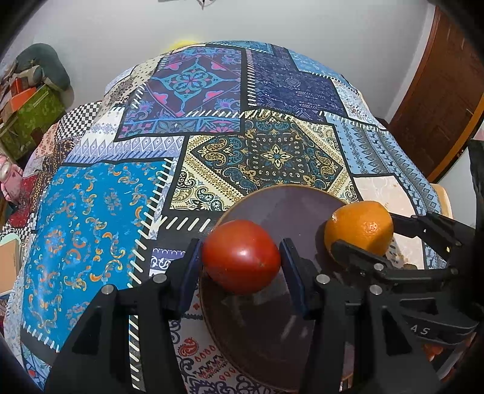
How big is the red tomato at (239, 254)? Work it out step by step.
Physical size ~ 4.8 cm
Endpoints: (210, 231), (271, 281)
Size in the image = sqrt((271 - 210)**2 + (281 - 231)**2) = 79 px
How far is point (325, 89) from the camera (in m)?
0.331
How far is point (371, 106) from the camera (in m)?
1.467
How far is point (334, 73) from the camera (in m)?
0.409
